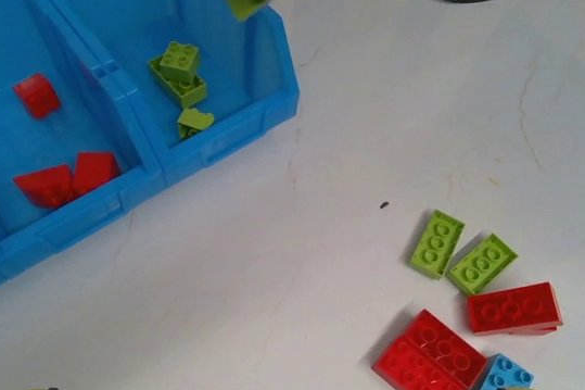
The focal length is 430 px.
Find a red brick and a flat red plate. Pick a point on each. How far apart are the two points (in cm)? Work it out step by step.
Red brick: pixel (512, 309), depth ≈ 34.9 cm
Flat red plate: pixel (429, 362), depth ≈ 34.1 cm
Offset in the image plane ≈ 8.4 cm
Depth offset = 34.9 − 34.1 = 0.8 cm
Straight-line distance = √(offset in the image plane² + depth offset²) = √(8.4² + 0.8²) = 8.4 cm
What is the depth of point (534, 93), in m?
0.50
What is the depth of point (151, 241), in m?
0.39
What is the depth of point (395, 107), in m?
0.48
